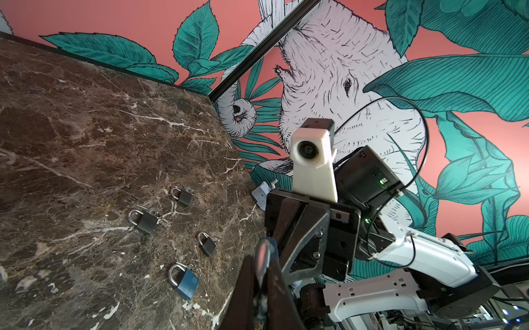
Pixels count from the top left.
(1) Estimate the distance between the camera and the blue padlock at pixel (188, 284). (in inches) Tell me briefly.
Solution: About 13.7 in.
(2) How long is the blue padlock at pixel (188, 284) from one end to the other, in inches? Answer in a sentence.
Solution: It's 2.4 in long.
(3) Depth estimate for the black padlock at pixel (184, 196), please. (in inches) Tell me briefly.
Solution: 17.5 in, roughly.
